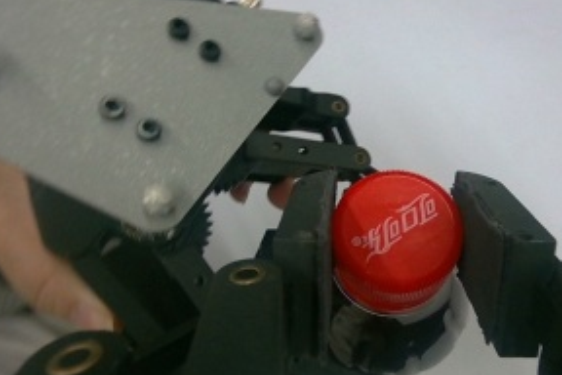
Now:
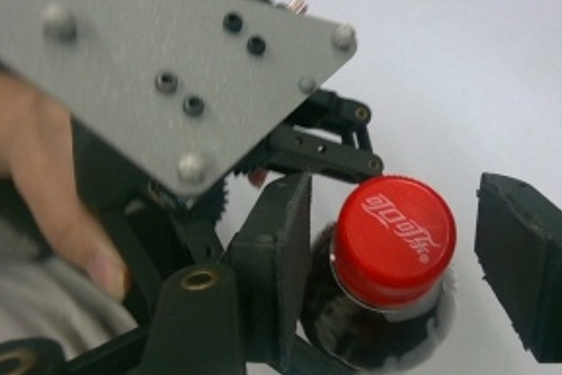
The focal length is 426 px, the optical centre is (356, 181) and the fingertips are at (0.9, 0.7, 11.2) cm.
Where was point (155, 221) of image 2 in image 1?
[135, 259]
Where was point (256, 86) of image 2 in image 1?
[218, 97]
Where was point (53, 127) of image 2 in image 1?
[5, 177]
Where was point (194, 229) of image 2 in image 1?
[180, 260]
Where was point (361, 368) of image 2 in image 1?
[384, 372]
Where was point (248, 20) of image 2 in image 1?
[197, 24]
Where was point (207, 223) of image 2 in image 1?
[194, 251]
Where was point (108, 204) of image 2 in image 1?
[80, 248]
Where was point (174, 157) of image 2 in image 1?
[136, 191]
